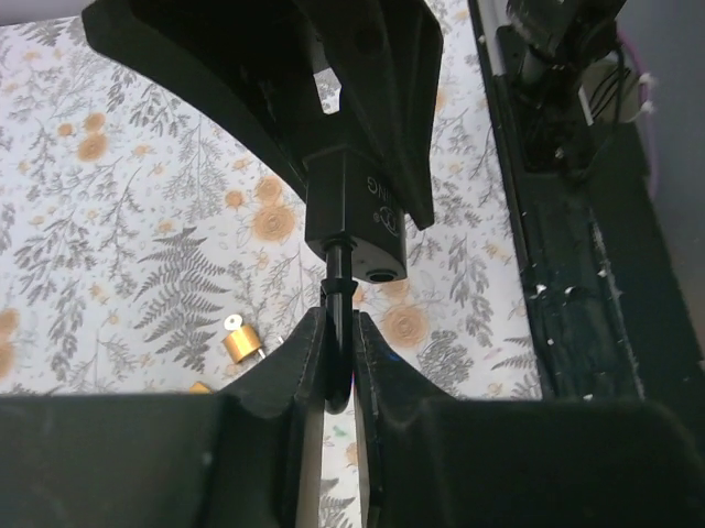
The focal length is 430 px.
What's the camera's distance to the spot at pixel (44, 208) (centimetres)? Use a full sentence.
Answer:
In camera coordinates, the spot at pixel (44, 208) has a depth of 49.7 centimetres.
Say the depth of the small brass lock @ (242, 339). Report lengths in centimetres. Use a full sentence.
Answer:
The distance from the camera to the small brass lock @ (242, 339) is 39.3 centimetres.
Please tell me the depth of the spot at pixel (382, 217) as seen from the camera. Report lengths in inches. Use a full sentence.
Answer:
In camera coordinates, the spot at pixel (382, 217) has a depth of 6.0 inches.
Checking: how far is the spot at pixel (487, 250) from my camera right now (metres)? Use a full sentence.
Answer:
In camera coordinates, the spot at pixel (487, 250) has a depth of 0.407 metres.
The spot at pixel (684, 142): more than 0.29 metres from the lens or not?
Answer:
Yes.
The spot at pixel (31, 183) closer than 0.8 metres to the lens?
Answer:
Yes.
